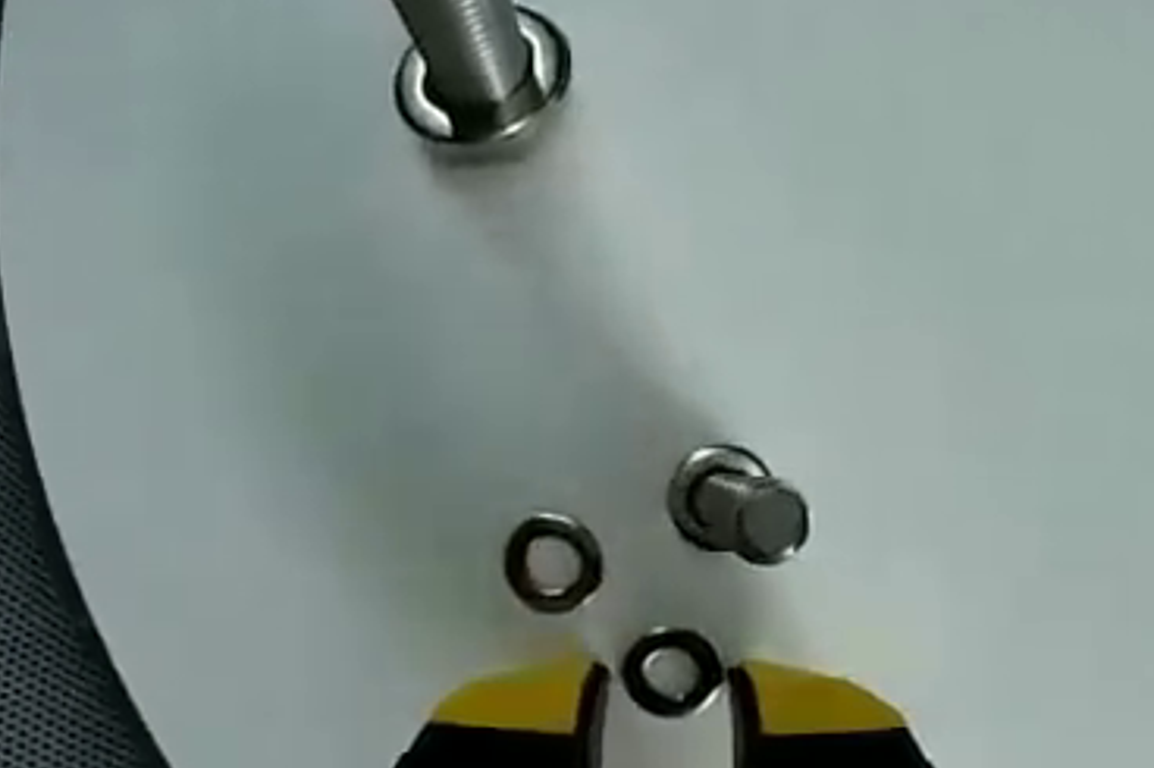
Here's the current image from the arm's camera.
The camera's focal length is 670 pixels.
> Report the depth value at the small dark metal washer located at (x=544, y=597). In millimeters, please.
125
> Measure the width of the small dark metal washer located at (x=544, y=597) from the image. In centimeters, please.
1.9
